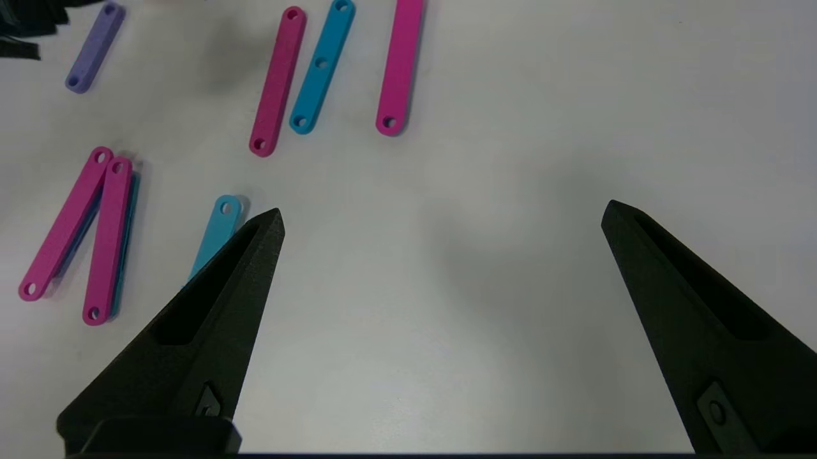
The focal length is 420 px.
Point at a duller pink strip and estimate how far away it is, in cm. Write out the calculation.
Position in the image: (100, 289)
Opposite edges: (95, 325), (121, 157)
Apparent span = sqrt((121 - 95)**2 + (325 - 157)**2) = 170 px
Real span ~ 12.8 cm
Depth = focal length * real span / apparent span = 420 * 12.8 / 170 = 31.6 cm
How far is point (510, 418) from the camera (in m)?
0.254
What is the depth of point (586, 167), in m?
0.280
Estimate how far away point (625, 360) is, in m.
0.251
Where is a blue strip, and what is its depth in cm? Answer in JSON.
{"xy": [327, 48], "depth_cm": 32.0}
